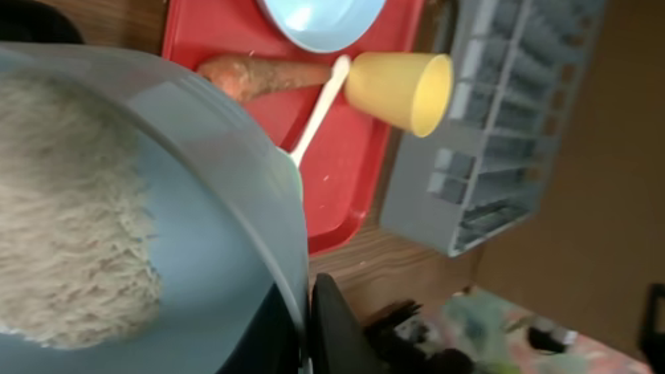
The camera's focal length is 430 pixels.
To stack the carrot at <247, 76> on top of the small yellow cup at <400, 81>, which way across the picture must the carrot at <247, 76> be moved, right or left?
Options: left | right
right
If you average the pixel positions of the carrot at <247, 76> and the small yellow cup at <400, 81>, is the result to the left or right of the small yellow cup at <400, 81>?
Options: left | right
left
